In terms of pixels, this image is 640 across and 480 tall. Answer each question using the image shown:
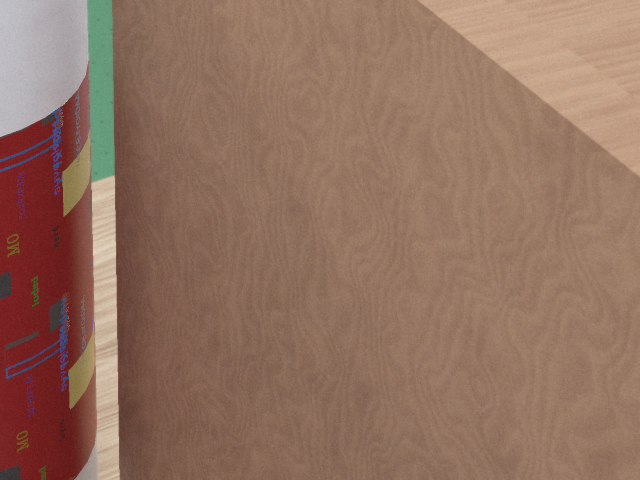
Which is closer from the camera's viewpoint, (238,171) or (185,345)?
(238,171)

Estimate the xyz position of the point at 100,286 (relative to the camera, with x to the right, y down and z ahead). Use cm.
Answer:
(-7.5, 1.6, 70.0)

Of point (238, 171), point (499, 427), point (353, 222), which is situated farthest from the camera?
point (238, 171)

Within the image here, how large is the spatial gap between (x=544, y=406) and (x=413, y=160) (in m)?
0.05

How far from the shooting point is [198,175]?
0.47m

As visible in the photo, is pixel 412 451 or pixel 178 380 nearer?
pixel 412 451

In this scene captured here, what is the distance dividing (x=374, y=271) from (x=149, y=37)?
0.340 ft

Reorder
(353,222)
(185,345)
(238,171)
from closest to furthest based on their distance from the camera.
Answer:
(353,222), (238,171), (185,345)

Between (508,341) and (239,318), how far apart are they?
0.12 meters

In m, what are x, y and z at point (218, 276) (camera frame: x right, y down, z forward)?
(-0.023, 0.008, 0.472)

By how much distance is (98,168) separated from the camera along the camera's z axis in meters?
2.00

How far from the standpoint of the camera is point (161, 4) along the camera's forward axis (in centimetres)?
46.4

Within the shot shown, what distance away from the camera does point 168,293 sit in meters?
0.50

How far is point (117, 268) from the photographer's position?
1.742ft

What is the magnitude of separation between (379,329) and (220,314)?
0.260 feet

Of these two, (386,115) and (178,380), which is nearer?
(386,115)

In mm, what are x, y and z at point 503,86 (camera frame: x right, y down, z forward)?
(30, -25, 342)

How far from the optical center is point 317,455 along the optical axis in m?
0.45

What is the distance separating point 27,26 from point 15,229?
2.07 inches

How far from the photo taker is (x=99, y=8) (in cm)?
228.7

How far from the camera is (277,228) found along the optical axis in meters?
0.44

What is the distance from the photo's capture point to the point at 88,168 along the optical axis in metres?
0.52

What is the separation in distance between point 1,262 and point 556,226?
19.4cm
